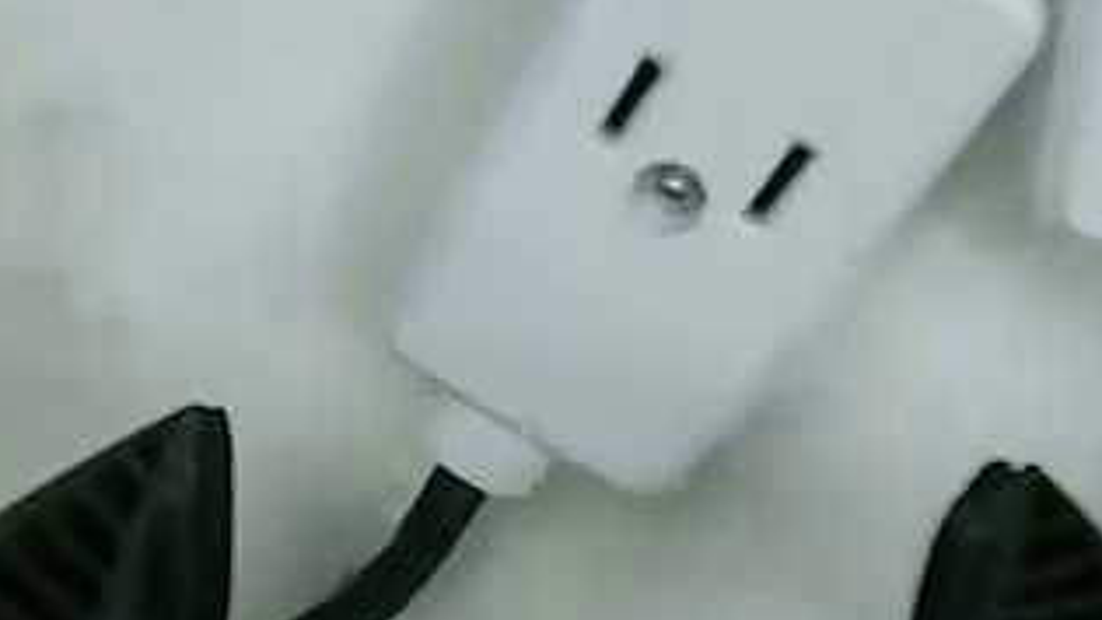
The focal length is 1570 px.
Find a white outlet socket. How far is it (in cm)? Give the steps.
Location: (718, 145)
Opposite edges: (536, 64), (864, 251)
Size in pixels = √((864 - 536)² + (251 - 64)²) = 378 px
True size ≈ 3.1 cm
Depth = focal length × true size / size in pixels = 1570 × 3.1 / 378 = 12.9 cm
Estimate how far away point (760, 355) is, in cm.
13.4
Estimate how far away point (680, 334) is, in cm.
13.5
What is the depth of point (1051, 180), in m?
0.12
